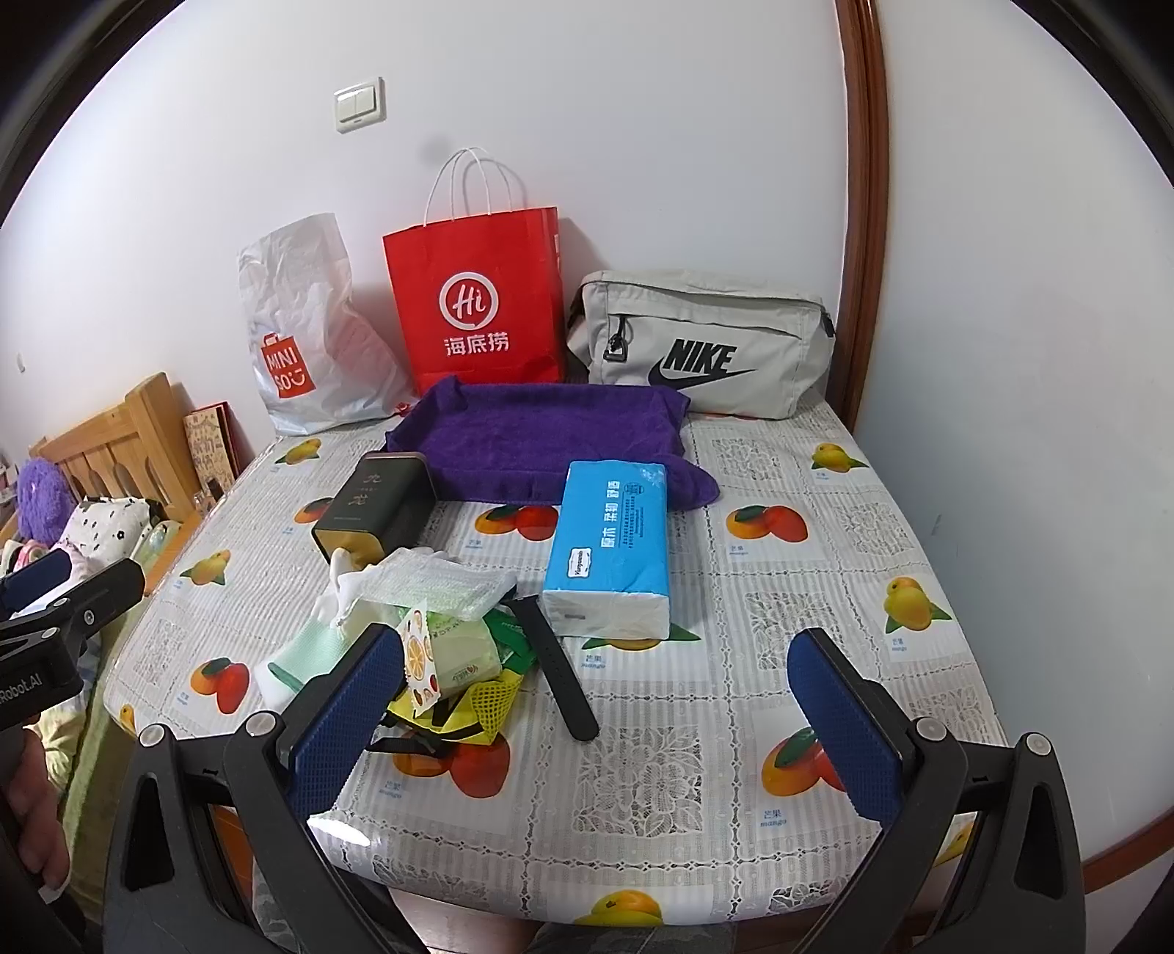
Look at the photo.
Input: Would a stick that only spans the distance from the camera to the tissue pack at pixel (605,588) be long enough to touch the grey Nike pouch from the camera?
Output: no
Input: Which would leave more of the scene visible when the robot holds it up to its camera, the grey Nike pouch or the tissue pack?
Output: the tissue pack
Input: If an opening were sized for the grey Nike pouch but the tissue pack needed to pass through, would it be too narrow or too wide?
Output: too wide
